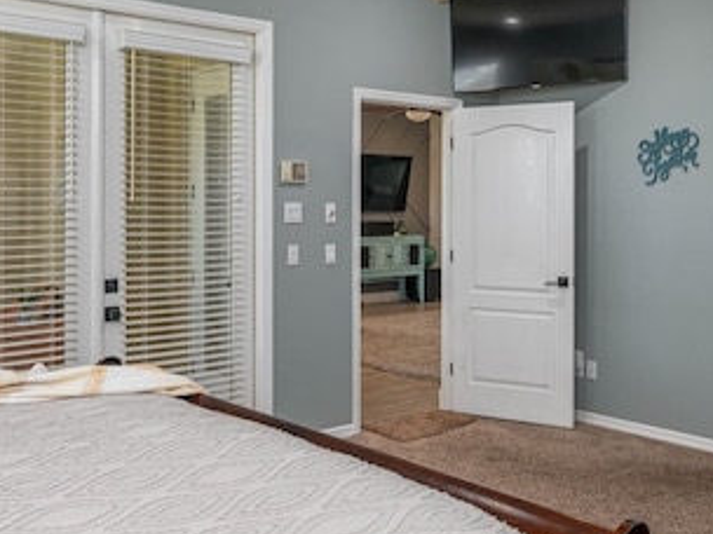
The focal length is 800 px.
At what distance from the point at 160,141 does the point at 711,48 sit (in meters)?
3.10

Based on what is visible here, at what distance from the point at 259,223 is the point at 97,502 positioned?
2990mm

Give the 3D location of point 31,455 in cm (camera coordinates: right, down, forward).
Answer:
(-68, 39, 169)

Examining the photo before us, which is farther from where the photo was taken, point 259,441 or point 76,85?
point 76,85

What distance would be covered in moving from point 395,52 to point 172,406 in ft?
10.8

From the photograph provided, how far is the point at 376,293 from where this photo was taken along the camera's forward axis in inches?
444

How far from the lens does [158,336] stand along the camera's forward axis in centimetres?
408

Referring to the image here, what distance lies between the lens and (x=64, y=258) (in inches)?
148

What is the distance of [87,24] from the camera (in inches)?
147

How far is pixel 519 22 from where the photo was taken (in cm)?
504

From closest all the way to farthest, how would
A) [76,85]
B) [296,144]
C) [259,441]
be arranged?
[259,441] < [76,85] < [296,144]

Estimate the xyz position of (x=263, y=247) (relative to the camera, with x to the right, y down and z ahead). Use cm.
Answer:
(-50, -11, 432)

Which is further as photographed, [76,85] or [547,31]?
[547,31]

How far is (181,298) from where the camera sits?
4146mm

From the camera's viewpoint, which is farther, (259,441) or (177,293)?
(177,293)

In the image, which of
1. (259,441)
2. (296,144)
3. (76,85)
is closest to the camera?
(259,441)

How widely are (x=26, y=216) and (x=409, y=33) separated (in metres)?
2.58

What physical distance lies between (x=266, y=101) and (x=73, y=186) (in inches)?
44.2

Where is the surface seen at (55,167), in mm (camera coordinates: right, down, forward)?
(-1396, -467, 3696)

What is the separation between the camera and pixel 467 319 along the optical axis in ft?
17.5

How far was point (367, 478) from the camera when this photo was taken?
1.53 m

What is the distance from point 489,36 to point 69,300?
3.07m

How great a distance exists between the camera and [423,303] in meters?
10.9
